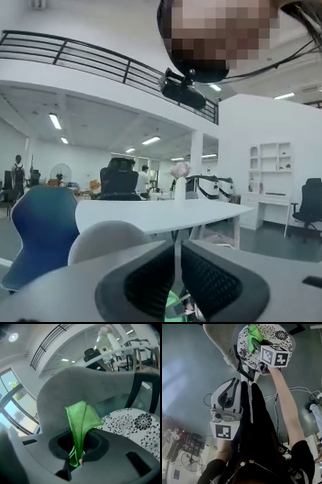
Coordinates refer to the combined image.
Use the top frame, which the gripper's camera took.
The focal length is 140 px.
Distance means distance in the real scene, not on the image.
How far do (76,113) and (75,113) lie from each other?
0.042 metres

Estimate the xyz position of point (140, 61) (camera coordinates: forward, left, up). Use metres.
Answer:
(3.120, 0.539, 2.476)

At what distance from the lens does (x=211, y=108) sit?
442.7 cm

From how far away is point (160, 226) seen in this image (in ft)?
1.583

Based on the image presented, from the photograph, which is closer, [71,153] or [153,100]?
[153,100]

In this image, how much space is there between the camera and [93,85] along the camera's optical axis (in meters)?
2.337

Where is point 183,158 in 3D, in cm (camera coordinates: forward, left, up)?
(708.5, -118.0, 10.5)

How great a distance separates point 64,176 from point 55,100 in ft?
7.149

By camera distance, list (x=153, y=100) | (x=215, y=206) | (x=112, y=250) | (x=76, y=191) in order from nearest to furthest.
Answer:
(x=112, y=250) → (x=215, y=206) → (x=153, y=100) → (x=76, y=191)

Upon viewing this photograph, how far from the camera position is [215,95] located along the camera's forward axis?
19.987ft

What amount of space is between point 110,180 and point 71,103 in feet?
8.473

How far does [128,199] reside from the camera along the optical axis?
3.452 ft

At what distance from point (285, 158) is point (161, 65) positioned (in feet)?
12.527

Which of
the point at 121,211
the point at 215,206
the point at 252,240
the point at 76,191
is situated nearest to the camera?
the point at 121,211

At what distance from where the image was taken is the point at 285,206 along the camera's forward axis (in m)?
2.196

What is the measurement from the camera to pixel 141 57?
3148mm

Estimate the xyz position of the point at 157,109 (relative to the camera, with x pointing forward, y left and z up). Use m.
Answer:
(3.025, 0.091, 1.145)

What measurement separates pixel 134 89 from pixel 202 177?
2.321 meters

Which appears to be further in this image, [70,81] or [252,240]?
[70,81]

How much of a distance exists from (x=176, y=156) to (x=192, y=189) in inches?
172.15

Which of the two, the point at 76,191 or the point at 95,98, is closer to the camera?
the point at 95,98

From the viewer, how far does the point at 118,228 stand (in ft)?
1.125

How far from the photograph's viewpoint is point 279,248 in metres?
1.382
